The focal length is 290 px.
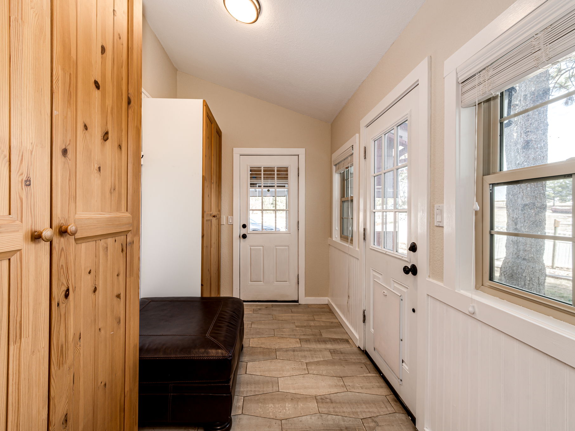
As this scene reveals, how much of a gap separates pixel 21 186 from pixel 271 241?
3.36 meters

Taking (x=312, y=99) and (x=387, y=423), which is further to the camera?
(x=312, y=99)

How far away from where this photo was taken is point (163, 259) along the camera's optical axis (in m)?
2.49

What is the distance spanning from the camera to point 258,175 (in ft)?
12.7

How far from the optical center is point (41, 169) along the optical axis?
61cm

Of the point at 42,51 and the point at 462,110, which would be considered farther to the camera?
the point at 462,110

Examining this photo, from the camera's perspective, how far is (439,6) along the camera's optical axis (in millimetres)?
1465

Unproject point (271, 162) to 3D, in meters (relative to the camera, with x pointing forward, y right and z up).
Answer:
(3.87, -0.22, 0.70)

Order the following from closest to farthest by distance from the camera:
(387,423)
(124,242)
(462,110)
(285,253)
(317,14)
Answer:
1. (124,242)
2. (462,110)
3. (387,423)
4. (317,14)
5. (285,253)

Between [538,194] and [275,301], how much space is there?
10.7 ft

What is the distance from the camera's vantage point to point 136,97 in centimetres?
106

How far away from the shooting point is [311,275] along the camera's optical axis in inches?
154

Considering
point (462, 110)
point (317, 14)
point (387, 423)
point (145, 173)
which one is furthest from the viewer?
point (145, 173)

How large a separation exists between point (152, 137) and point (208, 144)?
520 millimetres

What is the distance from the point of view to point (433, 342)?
4.93 feet

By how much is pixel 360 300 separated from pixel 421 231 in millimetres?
1163

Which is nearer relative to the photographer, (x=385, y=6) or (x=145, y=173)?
(x=385, y=6)

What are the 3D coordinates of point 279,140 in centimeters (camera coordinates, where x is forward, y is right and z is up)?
(385, -11, 99)

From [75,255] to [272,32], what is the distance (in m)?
2.24

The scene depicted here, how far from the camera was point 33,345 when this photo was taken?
589 millimetres

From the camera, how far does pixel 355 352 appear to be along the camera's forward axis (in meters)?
2.50

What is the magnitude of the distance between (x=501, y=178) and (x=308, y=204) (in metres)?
2.77

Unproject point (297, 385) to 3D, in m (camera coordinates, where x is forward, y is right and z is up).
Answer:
(1.99, 0.06, -1.14)
